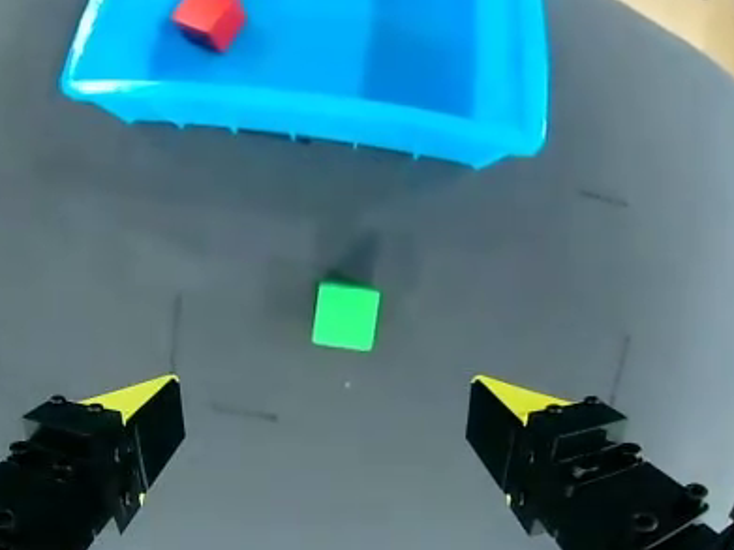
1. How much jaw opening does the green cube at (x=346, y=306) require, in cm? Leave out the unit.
2.9
